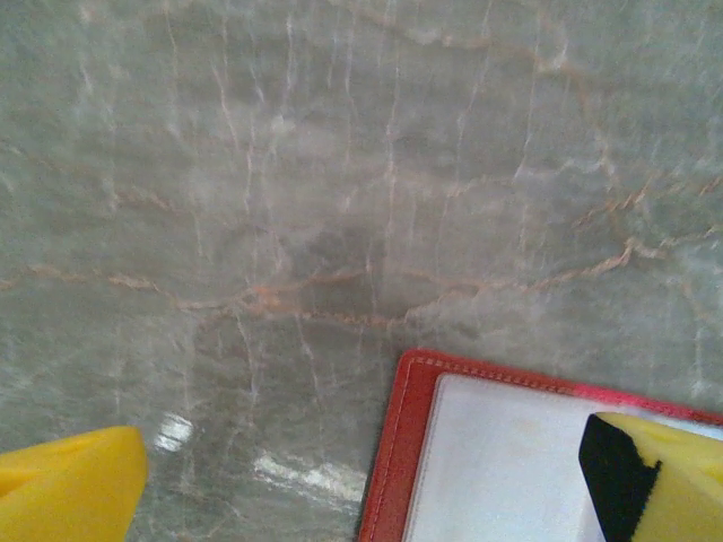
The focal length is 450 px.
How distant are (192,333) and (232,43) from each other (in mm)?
94

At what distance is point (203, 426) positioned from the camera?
0.472 feet

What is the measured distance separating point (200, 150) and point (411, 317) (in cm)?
8.7

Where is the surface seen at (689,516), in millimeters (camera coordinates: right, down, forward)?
(48, 35, 64)

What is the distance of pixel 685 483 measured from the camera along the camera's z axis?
0.064 meters

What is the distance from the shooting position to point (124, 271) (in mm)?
142

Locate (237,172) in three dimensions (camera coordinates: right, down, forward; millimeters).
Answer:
(-38, -32, 143)

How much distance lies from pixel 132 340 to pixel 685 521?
14.4cm

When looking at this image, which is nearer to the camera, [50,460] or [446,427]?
[50,460]

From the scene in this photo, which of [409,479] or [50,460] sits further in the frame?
[409,479]

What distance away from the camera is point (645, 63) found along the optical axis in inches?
5.83

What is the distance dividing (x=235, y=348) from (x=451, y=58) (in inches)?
4.66

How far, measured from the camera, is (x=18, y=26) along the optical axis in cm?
13.9

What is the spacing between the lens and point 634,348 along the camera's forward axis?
0.491 ft

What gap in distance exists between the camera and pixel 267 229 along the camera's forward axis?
0.471 feet

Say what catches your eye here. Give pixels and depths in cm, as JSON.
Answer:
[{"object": "small red folding wallet", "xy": [508, 452], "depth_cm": 14.8}]

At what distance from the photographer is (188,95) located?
0.465ft
